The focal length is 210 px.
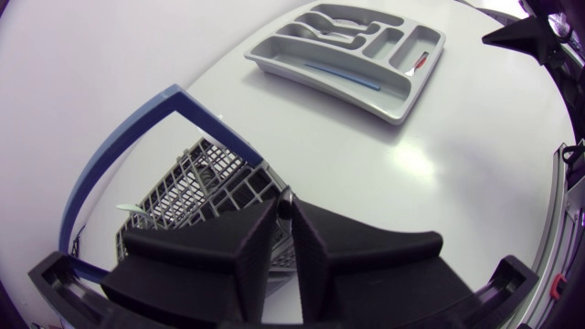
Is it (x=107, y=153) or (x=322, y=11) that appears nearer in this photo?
(x=107, y=153)

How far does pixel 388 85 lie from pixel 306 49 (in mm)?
182

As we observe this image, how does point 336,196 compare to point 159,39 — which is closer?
point 336,196

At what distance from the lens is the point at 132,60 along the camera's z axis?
437mm

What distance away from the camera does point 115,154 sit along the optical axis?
3.50 inches

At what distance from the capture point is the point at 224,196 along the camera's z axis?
16.1 cm

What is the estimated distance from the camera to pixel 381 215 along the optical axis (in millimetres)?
212

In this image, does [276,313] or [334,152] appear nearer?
[276,313]

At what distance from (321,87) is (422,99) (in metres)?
0.169

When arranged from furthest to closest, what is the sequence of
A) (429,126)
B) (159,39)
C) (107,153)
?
(159,39), (429,126), (107,153)

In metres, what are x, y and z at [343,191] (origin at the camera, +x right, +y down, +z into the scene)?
(0.073, 0.052, 0.246)

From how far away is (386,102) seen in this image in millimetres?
287

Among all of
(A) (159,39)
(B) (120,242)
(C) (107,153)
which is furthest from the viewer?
(A) (159,39)

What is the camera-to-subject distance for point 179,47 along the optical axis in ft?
1.696

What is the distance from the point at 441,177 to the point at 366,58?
21.2 centimetres

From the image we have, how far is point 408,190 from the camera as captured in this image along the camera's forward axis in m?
0.213

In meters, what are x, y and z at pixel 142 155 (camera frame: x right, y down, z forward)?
(-0.405, 0.019, 0.493)

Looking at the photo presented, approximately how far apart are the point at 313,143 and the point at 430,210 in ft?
0.611

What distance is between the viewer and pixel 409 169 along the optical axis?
224 mm

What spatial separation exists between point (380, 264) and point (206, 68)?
27.58 inches

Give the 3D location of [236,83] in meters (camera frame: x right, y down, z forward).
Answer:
(-0.116, -0.159, 0.477)

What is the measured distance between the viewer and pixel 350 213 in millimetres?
228

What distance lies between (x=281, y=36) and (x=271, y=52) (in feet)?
0.184
